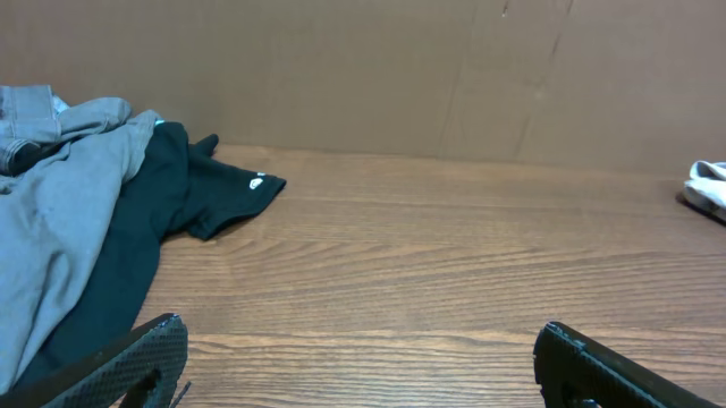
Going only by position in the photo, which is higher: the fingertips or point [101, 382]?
The fingertips
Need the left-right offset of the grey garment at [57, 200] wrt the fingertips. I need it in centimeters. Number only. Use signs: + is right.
-27.5
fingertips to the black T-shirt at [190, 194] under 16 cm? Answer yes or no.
No
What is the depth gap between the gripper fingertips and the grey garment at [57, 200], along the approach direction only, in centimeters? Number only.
22.4
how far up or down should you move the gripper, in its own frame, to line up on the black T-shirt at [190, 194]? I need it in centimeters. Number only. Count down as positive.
10.6
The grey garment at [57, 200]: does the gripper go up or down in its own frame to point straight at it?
down
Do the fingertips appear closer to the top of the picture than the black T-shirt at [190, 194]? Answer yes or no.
No
